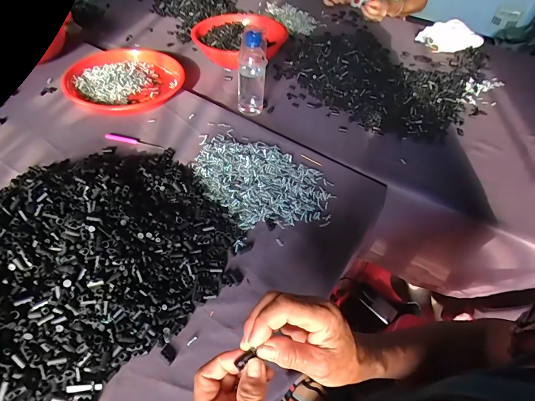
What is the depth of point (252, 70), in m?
0.645
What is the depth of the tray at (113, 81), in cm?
71.7
